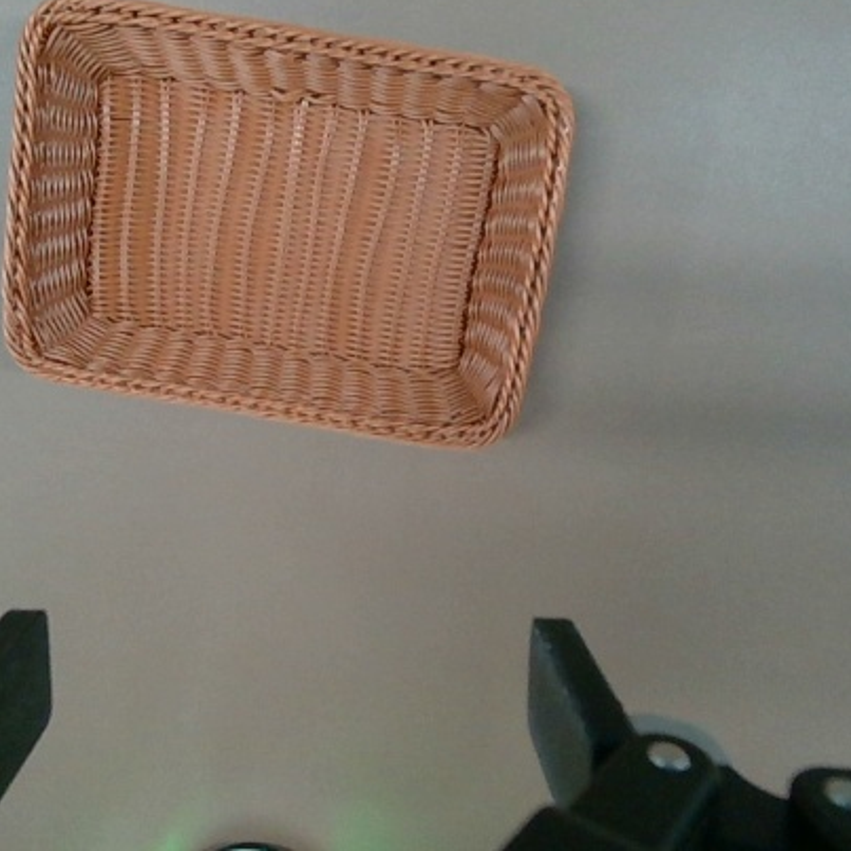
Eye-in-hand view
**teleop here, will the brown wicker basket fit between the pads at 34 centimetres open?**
Yes.

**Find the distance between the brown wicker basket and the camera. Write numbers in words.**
Fifty-seven centimetres.

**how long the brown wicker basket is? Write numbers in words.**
Thirty-four centimetres.

